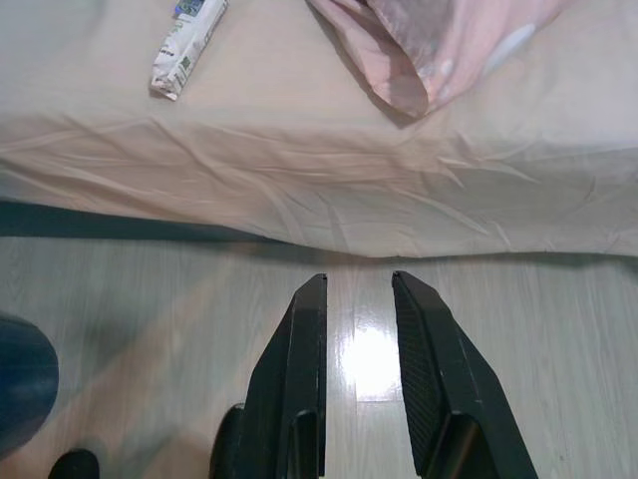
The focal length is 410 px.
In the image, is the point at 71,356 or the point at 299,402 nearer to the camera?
the point at 299,402

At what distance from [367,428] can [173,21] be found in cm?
63.2

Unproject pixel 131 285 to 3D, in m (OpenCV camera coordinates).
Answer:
(-0.323, 0.084, 0.697)

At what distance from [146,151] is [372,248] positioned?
314mm

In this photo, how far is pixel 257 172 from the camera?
43.2 cm

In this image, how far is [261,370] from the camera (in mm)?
75

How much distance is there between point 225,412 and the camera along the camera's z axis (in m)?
0.661

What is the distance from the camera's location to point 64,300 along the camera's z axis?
2.239 ft

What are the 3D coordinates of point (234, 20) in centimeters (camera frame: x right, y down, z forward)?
(-8.7, -22.2, 41.6)

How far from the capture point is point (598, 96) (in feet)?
1.458

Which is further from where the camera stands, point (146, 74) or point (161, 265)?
point (161, 265)

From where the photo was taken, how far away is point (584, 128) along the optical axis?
17.07 inches

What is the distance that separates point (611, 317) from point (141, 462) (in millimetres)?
875

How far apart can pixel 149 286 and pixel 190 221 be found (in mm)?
261

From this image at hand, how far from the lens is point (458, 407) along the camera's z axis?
0.218 ft

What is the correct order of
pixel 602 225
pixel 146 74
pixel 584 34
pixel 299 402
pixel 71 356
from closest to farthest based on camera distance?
pixel 299 402, pixel 146 74, pixel 584 34, pixel 602 225, pixel 71 356

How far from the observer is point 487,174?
45.1 cm

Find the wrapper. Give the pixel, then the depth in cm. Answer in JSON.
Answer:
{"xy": [188, 45], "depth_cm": 39.1}
